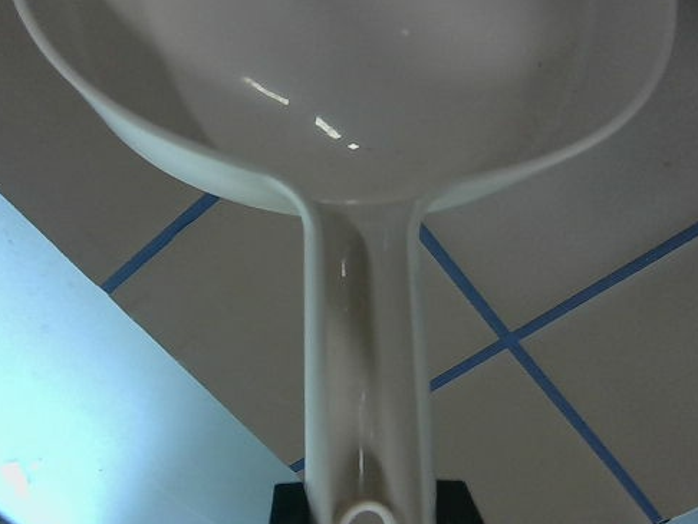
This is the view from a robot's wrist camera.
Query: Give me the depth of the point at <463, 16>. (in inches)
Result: 10.2in
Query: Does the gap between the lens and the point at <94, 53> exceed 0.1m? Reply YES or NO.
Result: YES
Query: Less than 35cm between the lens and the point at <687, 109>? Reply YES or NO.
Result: NO
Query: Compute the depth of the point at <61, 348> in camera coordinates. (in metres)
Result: 1.509m
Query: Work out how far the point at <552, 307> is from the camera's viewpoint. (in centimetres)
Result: 51.7cm
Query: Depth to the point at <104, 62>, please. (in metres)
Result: 0.230m
